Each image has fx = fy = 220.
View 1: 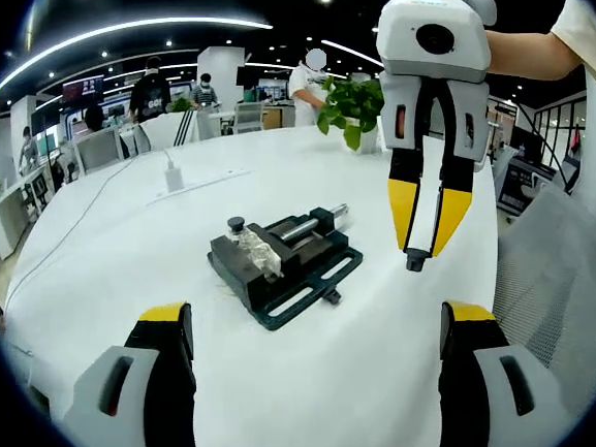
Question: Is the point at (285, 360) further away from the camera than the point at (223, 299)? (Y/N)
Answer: N

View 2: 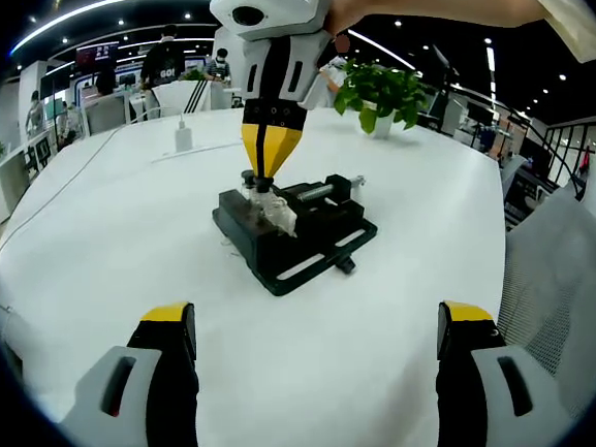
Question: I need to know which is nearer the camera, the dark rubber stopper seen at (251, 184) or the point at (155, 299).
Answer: point at (155, 299)

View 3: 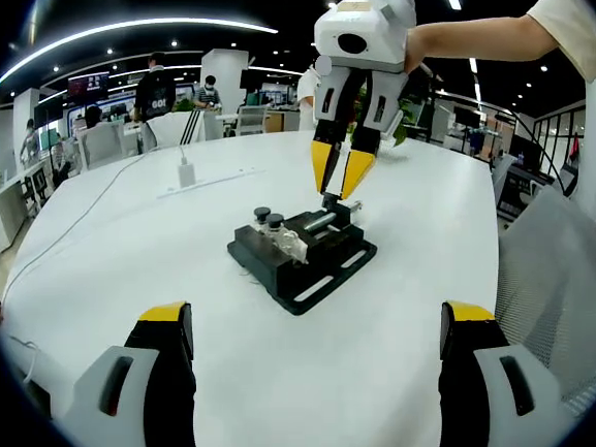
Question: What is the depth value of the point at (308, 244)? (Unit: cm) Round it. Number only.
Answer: 22

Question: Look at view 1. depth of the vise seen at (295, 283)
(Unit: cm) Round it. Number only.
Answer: 22

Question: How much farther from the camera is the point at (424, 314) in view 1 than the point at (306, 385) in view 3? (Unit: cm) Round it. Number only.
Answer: 6

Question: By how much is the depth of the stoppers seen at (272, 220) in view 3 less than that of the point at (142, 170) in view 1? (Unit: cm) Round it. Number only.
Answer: 38

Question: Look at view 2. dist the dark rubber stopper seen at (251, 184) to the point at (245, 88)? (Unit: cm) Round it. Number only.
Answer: 9

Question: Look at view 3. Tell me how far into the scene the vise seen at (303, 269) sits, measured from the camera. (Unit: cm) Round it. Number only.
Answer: 22

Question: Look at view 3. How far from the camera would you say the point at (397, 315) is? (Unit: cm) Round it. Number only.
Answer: 19

